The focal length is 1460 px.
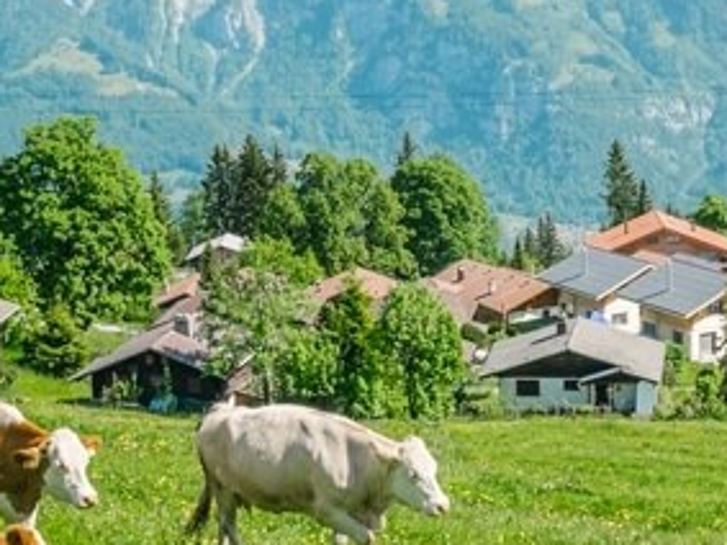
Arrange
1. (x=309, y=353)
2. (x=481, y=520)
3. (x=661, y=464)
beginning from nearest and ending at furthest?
(x=481, y=520)
(x=661, y=464)
(x=309, y=353)

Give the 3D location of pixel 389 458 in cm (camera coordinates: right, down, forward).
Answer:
(31, 229, 1809)

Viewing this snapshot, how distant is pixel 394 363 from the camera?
74.5 meters

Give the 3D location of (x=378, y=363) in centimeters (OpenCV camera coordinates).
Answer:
(74, 454, 7307)

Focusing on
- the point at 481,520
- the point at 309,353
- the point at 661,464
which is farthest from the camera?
the point at 309,353

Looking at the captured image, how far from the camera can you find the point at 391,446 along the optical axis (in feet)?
59.8

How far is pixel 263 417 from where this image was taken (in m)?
18.8

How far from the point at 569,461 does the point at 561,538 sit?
83.5 feet

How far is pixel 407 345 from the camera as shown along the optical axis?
75.8 meters

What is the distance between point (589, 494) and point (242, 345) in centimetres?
4464

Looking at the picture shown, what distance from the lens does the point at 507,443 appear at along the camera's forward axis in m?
57.9

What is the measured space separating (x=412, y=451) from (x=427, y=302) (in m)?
59.3

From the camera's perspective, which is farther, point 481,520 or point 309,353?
point 309,353

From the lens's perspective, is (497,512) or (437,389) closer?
(497,512)

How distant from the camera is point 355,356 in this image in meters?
73.1

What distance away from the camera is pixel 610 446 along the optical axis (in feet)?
198

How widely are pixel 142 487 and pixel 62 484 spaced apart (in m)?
8.49

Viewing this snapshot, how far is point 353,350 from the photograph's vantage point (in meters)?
73.1

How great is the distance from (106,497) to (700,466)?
33.3 m

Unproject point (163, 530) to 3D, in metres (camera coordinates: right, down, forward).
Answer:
(-2.71, 3.48, 19.80)

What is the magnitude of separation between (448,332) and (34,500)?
2387 inches

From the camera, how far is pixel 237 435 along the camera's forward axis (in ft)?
60.8
